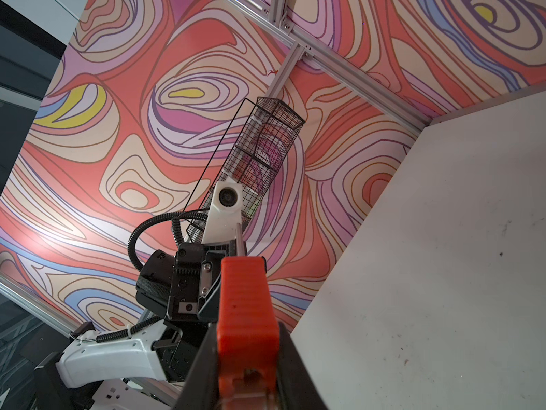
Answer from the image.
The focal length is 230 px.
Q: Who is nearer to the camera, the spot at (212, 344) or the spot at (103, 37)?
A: the spot at (212, 344)
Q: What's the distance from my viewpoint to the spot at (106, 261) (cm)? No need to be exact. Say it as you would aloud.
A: sixty-five centimetres
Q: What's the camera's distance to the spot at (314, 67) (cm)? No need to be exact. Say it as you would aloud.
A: sixty-five centimetres
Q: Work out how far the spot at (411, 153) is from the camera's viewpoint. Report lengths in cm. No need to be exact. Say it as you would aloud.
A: sixty-one centimetres
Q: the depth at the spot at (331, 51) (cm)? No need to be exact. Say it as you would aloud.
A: sixty-two centimetres
